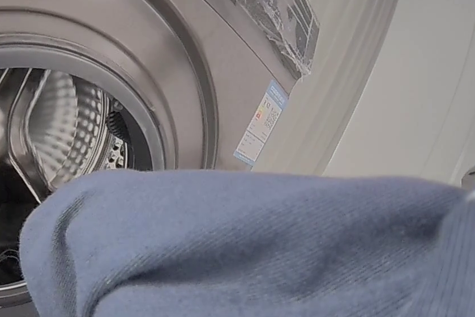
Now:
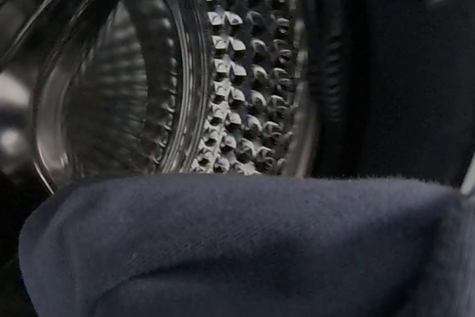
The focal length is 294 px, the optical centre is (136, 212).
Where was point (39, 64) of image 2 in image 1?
[10, 99]
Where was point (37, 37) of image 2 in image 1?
[7, 85]
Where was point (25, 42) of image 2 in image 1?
[1, 88]
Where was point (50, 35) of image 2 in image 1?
[13, 84]
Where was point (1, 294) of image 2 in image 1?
out of view
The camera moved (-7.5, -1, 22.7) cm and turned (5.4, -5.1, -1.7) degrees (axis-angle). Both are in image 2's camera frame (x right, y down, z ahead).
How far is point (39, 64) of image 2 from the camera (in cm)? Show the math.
Same point in image 1: (10, 99)
Lens distortion: too large to triangulate
Depth by eye ≈ 23.8 cm
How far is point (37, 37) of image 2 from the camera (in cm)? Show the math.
Same point in image 1: (7, 85)
Lens distortion: too large to triangulate
Depth by eye ≈ 22.7 cm
